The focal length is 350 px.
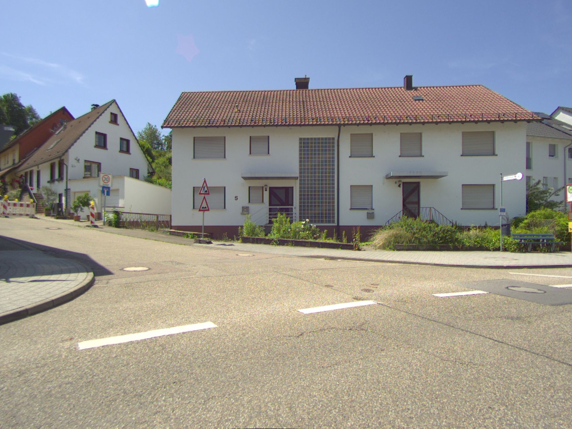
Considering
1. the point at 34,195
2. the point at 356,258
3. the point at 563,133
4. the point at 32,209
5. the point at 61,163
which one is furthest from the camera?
the point at 563,133

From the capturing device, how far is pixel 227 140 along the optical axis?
19.7 metres

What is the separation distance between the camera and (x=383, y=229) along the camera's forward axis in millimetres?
16144

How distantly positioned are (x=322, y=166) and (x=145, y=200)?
14038 millimetres

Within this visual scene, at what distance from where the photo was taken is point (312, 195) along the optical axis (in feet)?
64.9

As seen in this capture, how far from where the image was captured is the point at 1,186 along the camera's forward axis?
35.2m

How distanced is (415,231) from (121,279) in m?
12.6

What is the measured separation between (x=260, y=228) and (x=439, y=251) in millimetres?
8498

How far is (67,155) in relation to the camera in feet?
87.5

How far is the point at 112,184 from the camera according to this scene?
80.0 ft

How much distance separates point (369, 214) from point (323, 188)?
9.27 feet

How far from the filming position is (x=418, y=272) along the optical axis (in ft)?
31.1

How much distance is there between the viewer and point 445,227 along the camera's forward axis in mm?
15992

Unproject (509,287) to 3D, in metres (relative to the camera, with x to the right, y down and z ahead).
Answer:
(4.80, 1.52, 7.86)

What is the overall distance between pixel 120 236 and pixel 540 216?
20.4 metres

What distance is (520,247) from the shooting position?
629 inches

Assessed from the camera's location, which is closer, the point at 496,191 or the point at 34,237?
the point at 34,237

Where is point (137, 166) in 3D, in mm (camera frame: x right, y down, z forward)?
(-14200, -4397, 32861)

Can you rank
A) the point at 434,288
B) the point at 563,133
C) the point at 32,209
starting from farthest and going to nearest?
the point at 563,133, the point at 32,209, the point at 434,288

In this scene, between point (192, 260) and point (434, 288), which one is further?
point (192, 260)

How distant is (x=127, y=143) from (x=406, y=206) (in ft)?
83.0

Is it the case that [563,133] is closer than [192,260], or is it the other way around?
[192,260]

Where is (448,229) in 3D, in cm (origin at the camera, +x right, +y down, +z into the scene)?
(718, 65, 1605)
